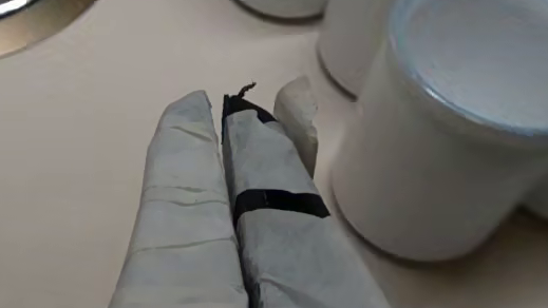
### Depth of pixel <334, 78> from the viewer? (in inches)
18.5 inches

### I want to know how far pixel <49, 133> is from the camera. (in inches)
16.2 inches

### depth from camera for pixel <153, 102>
(in inches)
17.3 inches

### Which one's further back, pixel <208, 72> or pixel <365, 193>?
Pixel <208, 72>

### Measure the straight-line distance from pixel <49, 133> to pixel <336, 146>. (in inches)
7.2 inches

### How far from the camera would you say pixel <167, 19> is? (in inches)
18.9 inches

